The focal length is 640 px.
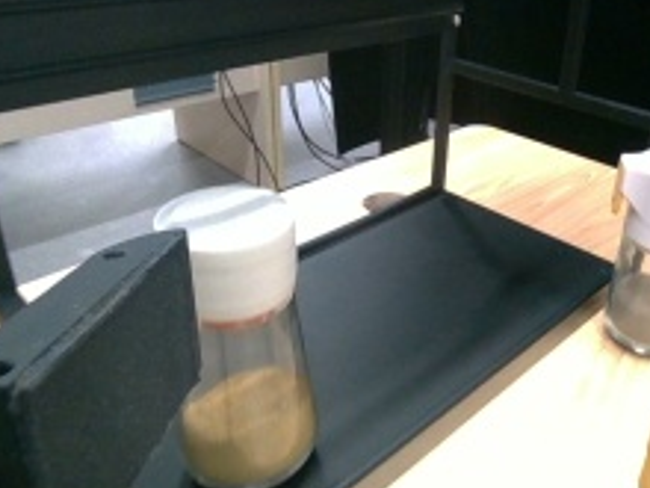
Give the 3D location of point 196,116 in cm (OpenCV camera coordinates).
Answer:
(-45.2, -46.0, 238.2)

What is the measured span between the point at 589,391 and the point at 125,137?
243.8 cm

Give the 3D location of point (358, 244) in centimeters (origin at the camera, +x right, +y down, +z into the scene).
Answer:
(2.9, 0.0, 52.3)

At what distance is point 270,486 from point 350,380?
88 mm

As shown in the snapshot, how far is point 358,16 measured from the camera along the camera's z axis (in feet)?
1.430

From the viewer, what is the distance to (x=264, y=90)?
2000 millimetres

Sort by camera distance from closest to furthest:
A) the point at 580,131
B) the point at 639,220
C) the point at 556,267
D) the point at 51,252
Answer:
the point at 639,220
the point at 556,267
the point at 580,131
the point at 51,252

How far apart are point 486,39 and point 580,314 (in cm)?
78.3

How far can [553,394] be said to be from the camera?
0.382 m

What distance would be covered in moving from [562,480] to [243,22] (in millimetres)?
310

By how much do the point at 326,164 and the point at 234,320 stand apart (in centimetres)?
219.6

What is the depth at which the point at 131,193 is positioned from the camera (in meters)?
2.145

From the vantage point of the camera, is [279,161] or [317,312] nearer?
[317,312]

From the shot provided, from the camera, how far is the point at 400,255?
50.5 centimetres

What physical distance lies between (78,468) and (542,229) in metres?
0.548

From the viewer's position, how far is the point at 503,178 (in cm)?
66.8

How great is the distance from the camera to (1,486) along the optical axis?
67 millimetres

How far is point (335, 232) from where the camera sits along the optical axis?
518mm

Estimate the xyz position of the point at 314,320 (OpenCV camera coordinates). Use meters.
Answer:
(-0.005, 0.050, 0.433)

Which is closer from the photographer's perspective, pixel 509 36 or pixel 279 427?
pixel 279 427

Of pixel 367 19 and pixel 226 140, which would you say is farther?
pixel 226 140

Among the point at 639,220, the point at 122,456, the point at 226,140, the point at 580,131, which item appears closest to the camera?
the point at 122,456

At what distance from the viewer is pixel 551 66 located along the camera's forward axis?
1.012 meters
